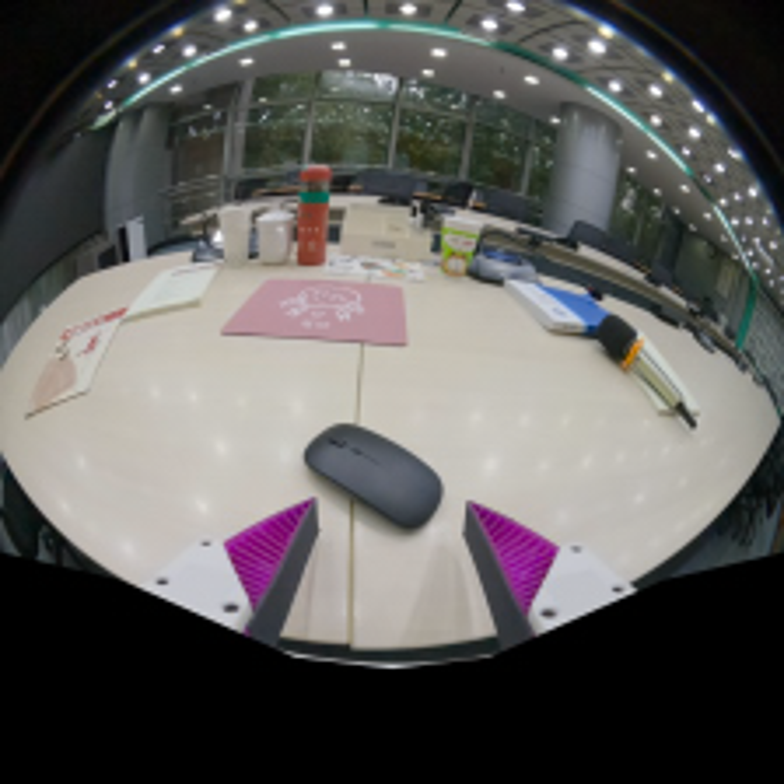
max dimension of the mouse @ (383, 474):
10.2 centimeters
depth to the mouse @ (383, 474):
21.5 centimeters
